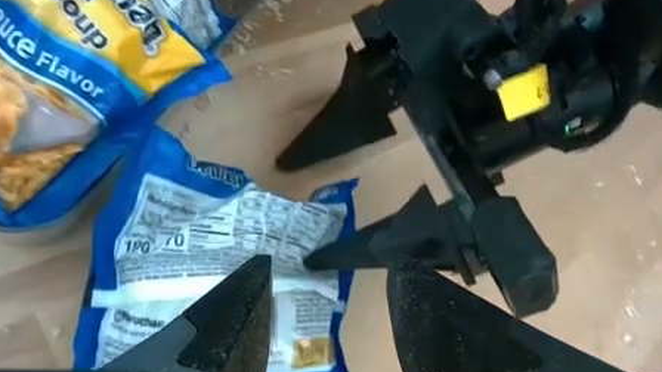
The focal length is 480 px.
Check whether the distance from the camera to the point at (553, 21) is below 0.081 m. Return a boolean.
False
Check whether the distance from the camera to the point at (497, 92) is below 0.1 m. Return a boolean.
False
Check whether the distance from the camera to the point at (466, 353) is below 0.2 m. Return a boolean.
True
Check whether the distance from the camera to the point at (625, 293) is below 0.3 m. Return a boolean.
False
